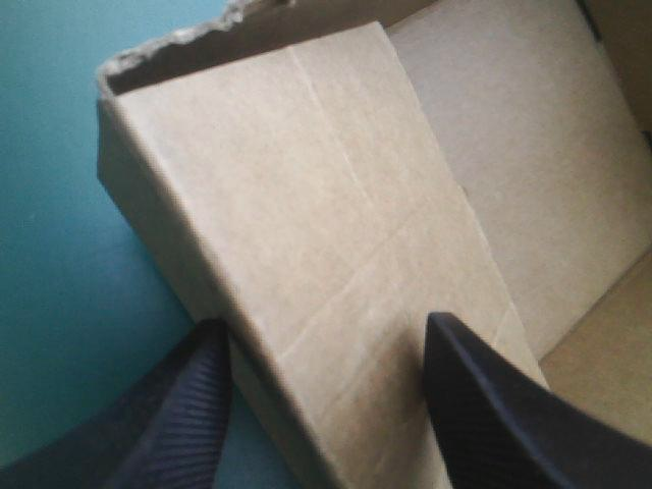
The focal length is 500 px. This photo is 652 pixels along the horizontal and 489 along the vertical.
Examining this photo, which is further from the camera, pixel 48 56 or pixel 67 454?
pixel 48 56

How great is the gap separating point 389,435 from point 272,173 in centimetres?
6.6

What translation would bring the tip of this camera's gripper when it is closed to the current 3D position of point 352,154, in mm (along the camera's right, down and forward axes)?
(7, -49, 17)

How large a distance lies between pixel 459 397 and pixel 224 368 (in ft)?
0.164

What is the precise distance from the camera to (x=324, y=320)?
0.111m

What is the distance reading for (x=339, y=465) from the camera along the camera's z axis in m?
0.104

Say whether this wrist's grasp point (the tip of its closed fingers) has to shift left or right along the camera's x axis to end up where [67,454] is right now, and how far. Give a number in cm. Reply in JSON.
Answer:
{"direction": "left", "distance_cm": 3.5}

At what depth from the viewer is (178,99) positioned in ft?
0.328

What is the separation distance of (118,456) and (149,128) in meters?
0.056

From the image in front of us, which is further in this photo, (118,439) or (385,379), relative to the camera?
(385,379)

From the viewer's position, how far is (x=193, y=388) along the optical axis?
91 millimetres

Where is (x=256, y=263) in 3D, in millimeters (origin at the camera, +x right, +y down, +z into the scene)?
(-13, 9, 103)

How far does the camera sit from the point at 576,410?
3.02 inches

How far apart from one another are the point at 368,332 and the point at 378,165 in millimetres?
49

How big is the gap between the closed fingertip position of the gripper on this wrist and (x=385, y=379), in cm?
1.5

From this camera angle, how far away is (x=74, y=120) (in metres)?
0.237

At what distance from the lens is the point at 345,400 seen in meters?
0.110

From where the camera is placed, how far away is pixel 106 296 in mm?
226

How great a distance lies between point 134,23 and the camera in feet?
0.836

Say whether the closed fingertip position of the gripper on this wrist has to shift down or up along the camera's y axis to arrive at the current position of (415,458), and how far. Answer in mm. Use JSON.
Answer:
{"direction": "down", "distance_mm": 26}

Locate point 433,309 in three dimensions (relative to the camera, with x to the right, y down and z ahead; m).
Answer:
(0.032, 0.026, 0.144)

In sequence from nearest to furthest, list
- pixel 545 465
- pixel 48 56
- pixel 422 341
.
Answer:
pixel 545 465, pixel 422 341, pixel 48 56

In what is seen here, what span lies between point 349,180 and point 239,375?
0.060m

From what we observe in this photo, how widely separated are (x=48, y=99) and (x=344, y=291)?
192mm

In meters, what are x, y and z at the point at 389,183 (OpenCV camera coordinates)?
(0.019, -0.010, 0.145)

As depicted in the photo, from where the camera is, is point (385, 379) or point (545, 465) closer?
point (545, 465)

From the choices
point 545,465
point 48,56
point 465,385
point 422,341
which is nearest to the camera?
point 545,465
